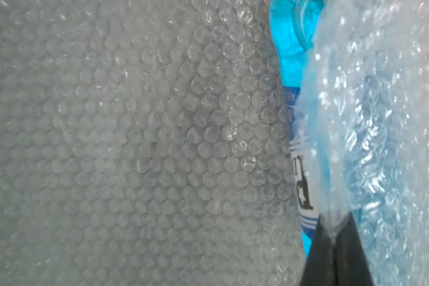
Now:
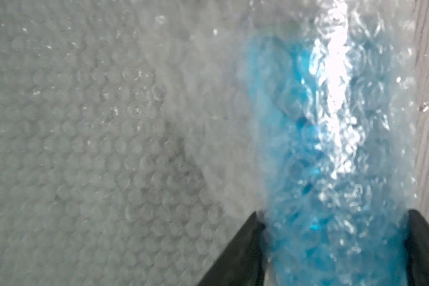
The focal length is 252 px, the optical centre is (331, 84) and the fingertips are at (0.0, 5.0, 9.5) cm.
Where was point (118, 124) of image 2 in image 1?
[128, 86]
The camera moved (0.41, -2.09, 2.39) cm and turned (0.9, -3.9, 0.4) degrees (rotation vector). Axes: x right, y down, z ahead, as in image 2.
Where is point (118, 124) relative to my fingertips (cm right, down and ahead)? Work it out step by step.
In image 1: (128, 86)
Lens distortion: small
Without the rotation = (128, 86) rotated by (-0.9, 3.9, -0.4) degrees = (155, 91)
Parallax in x = 155 - 118 = 37 px
Pixels from centre = 155 - 331 = -176 px
Depth = (focal length * move right - pixels from centre * move ahead) / parallax = (252 * 0.41 - (-176) * 2.39) / 37 = (103.32 - (-420.64)) / 37 = 523.96 / 37 = 14.2 cm
Right of the camera ~ -12.1 cm
Down from the camera ~ 2.1 cm
Offset = (right, down, depth) - fingertips = (-12.1, 2.1, 14.2) - (0.0, 5.0, 9.5) = (-12.1, -2.9, 4.7) cm
If I closed now, would that point be between the fingertips? no
